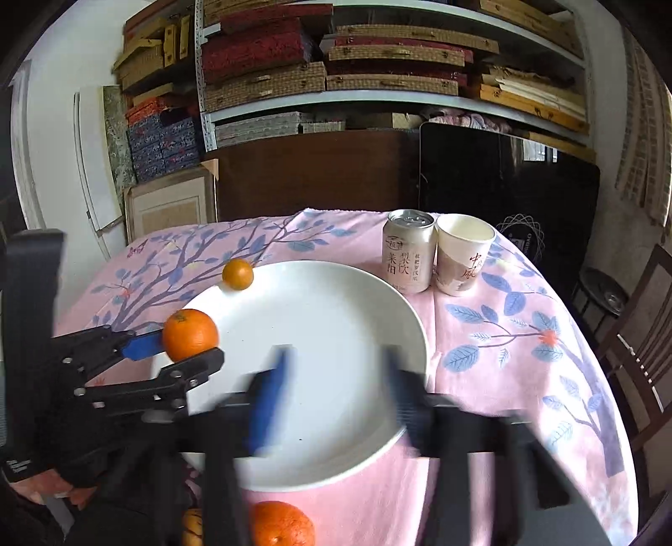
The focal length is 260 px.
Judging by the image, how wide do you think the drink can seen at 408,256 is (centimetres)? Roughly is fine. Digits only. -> 6
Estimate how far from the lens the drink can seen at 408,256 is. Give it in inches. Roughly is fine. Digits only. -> 11
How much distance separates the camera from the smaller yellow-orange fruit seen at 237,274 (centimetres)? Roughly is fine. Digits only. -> 28
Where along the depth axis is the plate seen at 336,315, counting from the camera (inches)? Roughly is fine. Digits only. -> 11
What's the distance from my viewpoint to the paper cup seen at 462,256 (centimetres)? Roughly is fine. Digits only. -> 26
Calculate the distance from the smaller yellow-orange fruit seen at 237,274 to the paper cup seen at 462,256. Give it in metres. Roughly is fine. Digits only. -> 0.25
